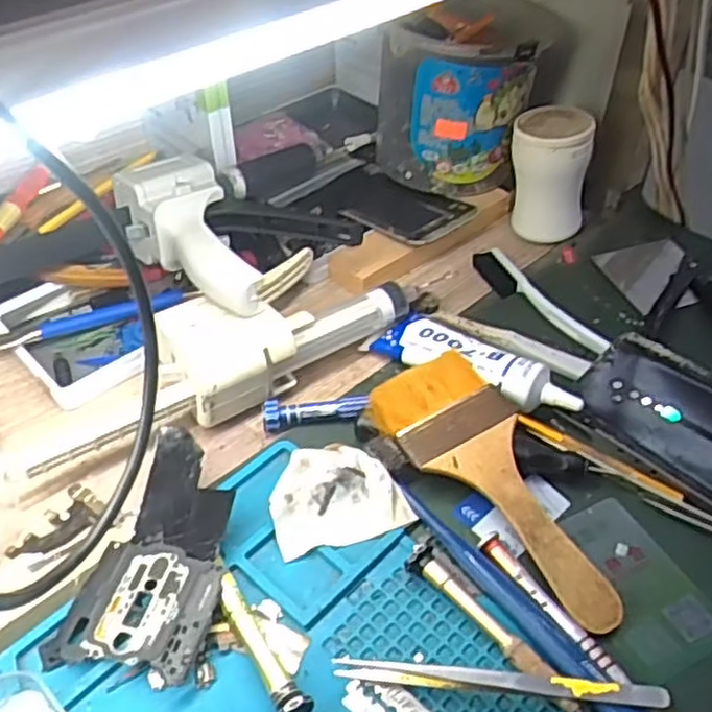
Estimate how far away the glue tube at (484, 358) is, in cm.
44.8
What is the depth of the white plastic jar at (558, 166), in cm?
54.8
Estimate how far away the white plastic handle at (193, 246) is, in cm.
48.1
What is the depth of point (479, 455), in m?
0.375
